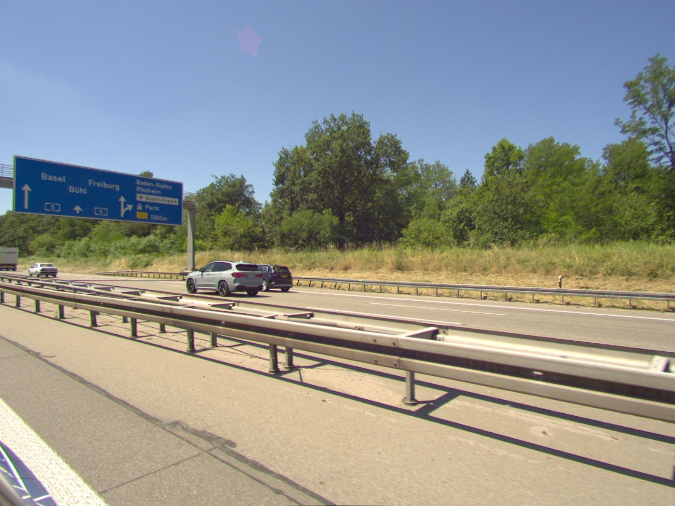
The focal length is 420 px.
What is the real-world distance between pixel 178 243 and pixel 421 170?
40.2 m

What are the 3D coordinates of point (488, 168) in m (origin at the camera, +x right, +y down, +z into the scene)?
(19.99, -10.94, 55.46)

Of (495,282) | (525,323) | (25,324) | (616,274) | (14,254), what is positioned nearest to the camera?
(25,324)

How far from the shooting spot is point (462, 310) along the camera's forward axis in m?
16.0

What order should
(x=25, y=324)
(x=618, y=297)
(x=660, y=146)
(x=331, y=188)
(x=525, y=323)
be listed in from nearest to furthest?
(x=25, y=324) → (x=525, y=323) → (x=618, y=297) → (x=660, y=146) → (x=331, y=188)

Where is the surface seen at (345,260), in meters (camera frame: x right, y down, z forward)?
(0.63, 0.59, 34.44)

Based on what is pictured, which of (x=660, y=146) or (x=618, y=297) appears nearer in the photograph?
(x=618, y=297)

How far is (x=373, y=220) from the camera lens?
162 feet

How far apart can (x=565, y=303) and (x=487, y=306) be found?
4328mm

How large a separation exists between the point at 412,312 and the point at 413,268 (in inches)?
580

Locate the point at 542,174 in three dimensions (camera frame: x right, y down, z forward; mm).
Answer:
(23118, -8587, 47175)

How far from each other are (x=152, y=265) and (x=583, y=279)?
4959 centimetres

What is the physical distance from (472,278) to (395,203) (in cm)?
2247

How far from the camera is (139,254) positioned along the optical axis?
211ft

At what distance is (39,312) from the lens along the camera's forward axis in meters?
11.9

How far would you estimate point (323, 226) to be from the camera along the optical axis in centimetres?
4033

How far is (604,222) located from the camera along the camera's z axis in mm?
33047

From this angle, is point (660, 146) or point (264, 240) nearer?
point (660, 146)

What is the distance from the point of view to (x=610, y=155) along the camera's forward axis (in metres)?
44.7

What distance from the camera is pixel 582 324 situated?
11.9 metres

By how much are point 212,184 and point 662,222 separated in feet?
227

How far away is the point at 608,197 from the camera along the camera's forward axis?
3329cm

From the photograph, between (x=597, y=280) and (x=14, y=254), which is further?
(x=14, y=254)
